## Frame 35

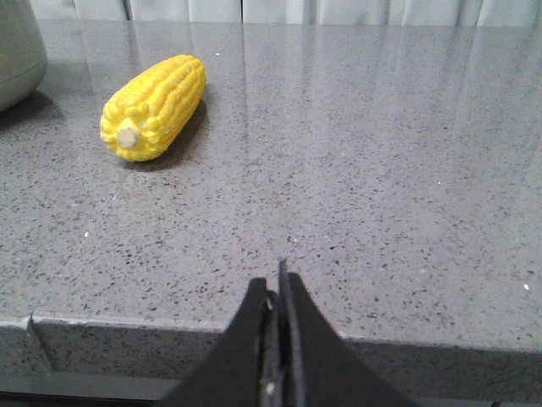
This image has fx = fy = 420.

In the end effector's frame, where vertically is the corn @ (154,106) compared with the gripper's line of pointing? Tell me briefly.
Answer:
Should be 28mm up.
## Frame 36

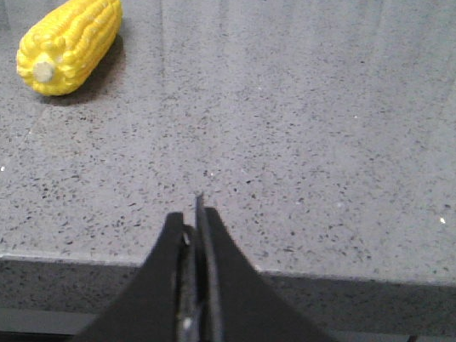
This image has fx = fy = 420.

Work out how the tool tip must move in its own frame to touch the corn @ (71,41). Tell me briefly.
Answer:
I'd say 79mm left, 28mm up and 179mm forward.
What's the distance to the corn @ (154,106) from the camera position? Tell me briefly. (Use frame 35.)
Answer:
That's 274mm.
